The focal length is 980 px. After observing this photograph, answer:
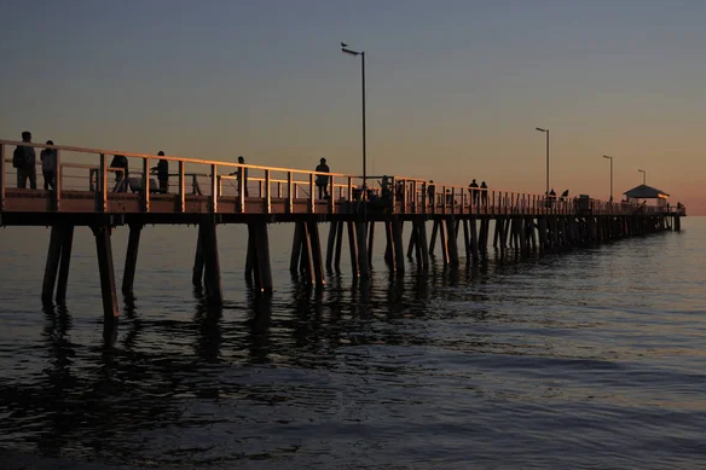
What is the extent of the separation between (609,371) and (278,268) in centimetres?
3149

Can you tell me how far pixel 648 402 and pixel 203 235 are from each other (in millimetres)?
14410

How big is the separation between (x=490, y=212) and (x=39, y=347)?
1496 inches

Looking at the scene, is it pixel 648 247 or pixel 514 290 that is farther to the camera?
pixel 648 247

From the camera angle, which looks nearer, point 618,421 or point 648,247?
point 618,421

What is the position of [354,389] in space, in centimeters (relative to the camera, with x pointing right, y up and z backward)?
(3, -233, -1472)

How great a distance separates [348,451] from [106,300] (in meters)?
12.7

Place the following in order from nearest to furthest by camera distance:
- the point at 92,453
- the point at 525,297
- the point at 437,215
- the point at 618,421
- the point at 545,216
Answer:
1. the point at 92,453
2. the point at 618,421
3. the point at 525,297
4. the point at 437,215
5. the point at 545,216

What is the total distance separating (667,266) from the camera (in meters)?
50.6

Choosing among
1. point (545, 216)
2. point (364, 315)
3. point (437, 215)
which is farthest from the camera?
point (545, 216)

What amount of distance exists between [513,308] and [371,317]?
4.56m

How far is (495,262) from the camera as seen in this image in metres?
51.4

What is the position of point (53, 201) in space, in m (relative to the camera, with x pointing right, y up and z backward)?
(-5.94, 0.67, -19.41)

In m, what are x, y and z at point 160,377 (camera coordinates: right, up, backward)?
(-3.08, -2.28, -15.63)

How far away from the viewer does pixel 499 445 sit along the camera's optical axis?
11.5 meters

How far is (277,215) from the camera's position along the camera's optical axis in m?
29.2

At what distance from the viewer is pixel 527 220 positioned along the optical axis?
229ft

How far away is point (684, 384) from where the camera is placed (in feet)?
50.7

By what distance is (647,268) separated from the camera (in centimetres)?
4776

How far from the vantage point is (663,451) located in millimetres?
11295

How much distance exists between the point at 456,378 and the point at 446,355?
2502mm

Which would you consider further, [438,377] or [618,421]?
[438,377]

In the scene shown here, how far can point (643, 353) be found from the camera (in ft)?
61.8
